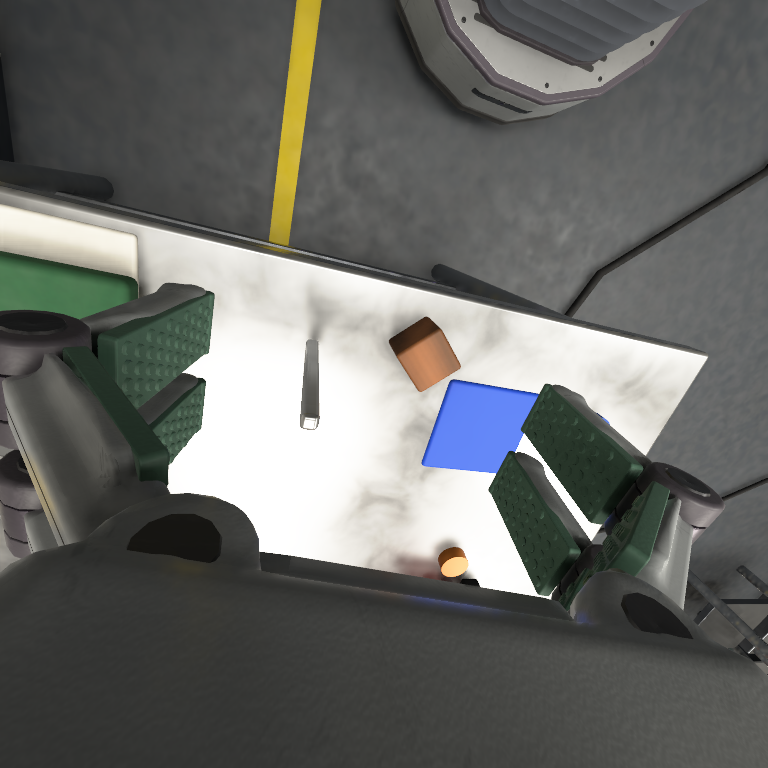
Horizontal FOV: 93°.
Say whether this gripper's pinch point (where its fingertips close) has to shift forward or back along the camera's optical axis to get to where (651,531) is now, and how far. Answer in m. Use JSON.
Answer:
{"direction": "back", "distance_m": 0.065}

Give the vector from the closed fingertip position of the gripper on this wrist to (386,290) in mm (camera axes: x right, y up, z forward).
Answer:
(6, 83, 162)

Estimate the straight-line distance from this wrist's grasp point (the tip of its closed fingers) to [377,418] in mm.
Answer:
213

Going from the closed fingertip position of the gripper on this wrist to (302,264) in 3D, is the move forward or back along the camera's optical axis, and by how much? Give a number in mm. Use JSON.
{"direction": "forward", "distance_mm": 143}

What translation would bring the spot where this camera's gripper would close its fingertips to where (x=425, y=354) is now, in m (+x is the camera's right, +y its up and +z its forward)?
(0.036, 0.030, 0.147)

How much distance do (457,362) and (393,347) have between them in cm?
5.2

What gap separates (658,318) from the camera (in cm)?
127.5

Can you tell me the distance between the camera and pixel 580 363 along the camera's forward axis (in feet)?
1.16

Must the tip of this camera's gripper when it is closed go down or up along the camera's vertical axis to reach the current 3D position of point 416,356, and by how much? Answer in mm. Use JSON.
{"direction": "up", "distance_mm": 28}

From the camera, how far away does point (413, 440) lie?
358mm

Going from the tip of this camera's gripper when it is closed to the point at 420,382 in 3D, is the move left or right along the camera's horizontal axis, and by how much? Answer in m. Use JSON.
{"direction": "right", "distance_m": 0.033}

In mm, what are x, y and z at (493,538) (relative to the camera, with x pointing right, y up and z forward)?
(134, -189, 441)

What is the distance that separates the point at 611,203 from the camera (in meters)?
1.07

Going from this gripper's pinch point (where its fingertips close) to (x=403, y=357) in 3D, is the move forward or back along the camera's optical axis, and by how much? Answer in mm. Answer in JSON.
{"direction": "forward", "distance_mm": 145}

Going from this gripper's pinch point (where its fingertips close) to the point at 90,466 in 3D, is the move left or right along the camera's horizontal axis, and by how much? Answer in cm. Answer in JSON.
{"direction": "left", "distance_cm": 3.3}

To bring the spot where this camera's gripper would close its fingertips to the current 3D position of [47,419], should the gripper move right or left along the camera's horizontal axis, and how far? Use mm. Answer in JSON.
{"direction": "left", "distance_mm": 44}

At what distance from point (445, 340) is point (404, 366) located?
37 mm

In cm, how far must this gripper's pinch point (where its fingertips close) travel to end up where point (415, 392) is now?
20.9

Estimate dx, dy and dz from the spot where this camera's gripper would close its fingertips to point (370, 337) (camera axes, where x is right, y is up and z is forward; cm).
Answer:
(-0.7, 4.7, 17.6)

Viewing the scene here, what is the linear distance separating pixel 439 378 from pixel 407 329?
0.163ft
